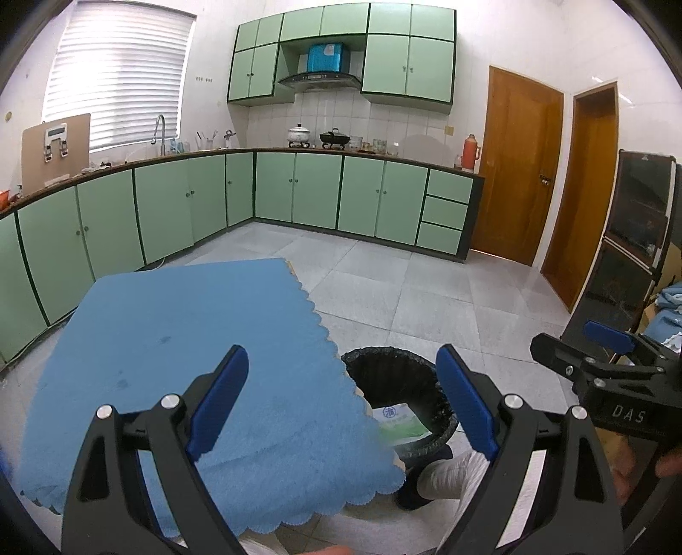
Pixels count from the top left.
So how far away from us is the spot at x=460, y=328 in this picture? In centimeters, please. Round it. 133 cm
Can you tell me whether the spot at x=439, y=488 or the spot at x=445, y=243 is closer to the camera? the spot at x=439, y=488
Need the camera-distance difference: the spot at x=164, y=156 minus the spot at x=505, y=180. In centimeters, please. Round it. -84 cm
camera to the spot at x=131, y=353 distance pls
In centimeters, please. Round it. 31 cm
